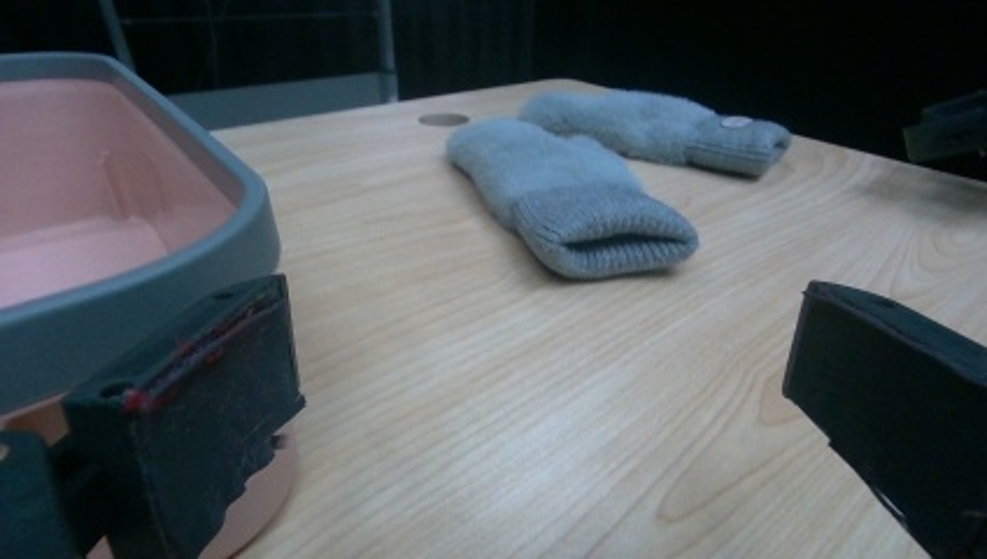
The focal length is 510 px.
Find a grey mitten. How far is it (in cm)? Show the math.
Position in the image: (659, 129)
Edges: (528, 102), (782, 153)
Span in pixels = √((782 - 528)² + (153 - 102)²) = 259 px
True span ≈ 21.0 cm
Depth = focal length × true span / span in pixels = 510 × 21.0 / 259 = 41.4 cm
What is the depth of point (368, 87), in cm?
124.1
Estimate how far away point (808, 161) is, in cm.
42.3
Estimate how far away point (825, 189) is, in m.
0.369
